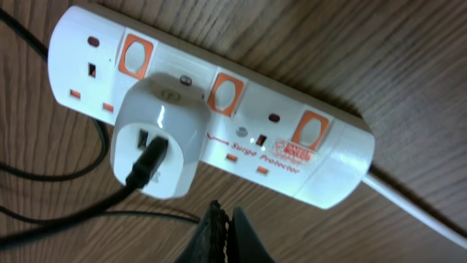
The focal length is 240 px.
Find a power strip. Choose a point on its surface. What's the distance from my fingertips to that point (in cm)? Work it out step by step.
Where the fingertips would meet: pixel (231, 217), depth ≈ 9.5 cm
Power strip: pixel (284, 141), depth ≈ 14.2 cm
Forward = object depth - fingertip depth = 14.2 - 9.5 = 4.7 cm
Right of the fingertips ≈ 3.2 cm
Down from the fingertips ≈ -2.8 cm
Distance = √(forward² + right² + down²) = √(4.7² + 3.2² + (-2.8)²) = 6.3 cm
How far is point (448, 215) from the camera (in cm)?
18.7
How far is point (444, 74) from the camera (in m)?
0.134
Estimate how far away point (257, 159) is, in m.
0.154
